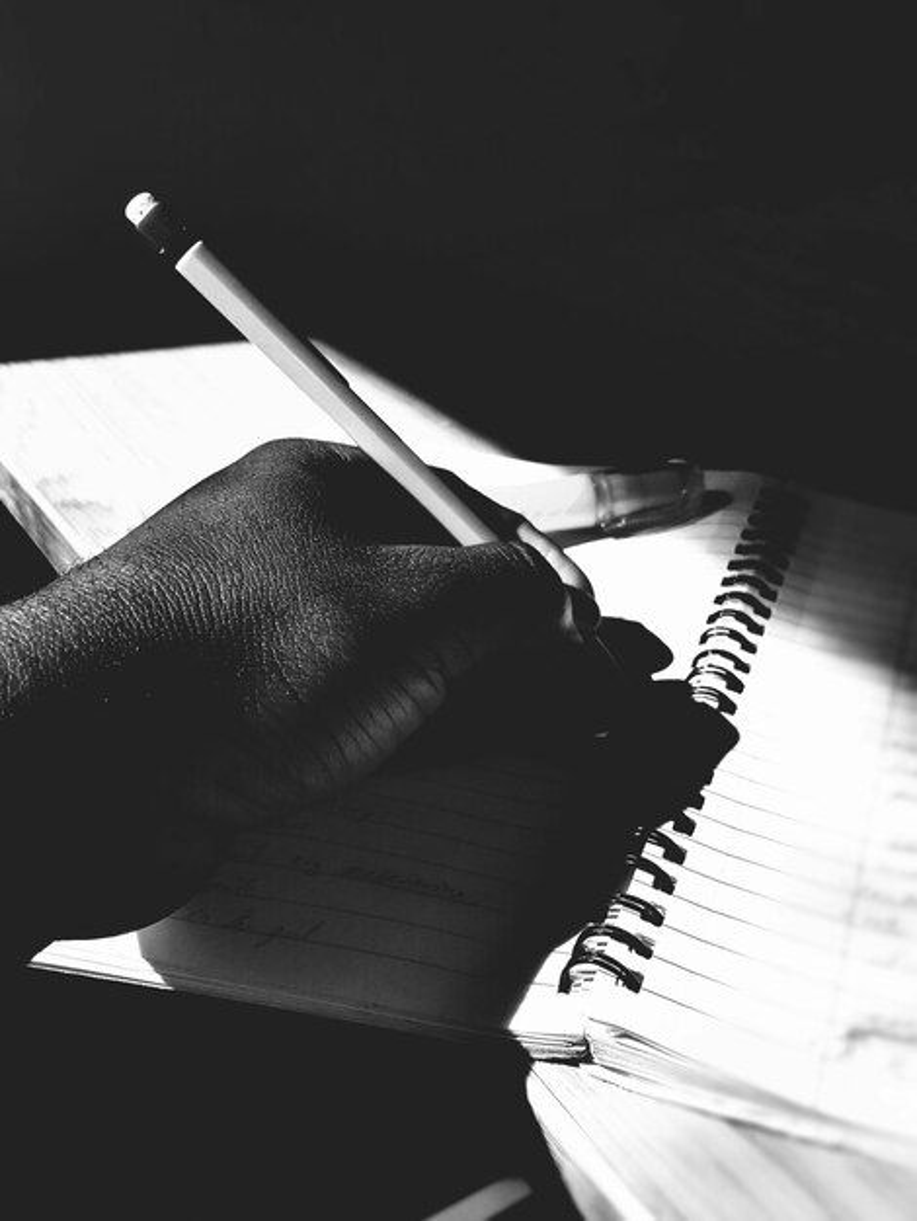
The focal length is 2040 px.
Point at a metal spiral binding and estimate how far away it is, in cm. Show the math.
Location: (718, 693)
Edge pixels: (586, 985), (789, 490)
Apparent span = √((789 − 586)² + (985 − 490)²) = 535 px
Physical span ≈ 11.7 cm
Depth = focal length × physical span / apparent span = 2040 × 11.7 / 535 = 44.6 cm
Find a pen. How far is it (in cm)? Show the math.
Location: (332, 391)
Edge pixels: (129, 203), (613, 660)
Apparent span = √((613 − 129)² + (660 − 203)²) = 666 px
Physical span ≈ 14.5 cm
Depth = focal length × physical span / apparent span = 2040 × 14.5 / 666 = 44.4 cm
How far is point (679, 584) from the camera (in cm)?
46.7
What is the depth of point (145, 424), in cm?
53.4
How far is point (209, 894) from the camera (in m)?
0.400
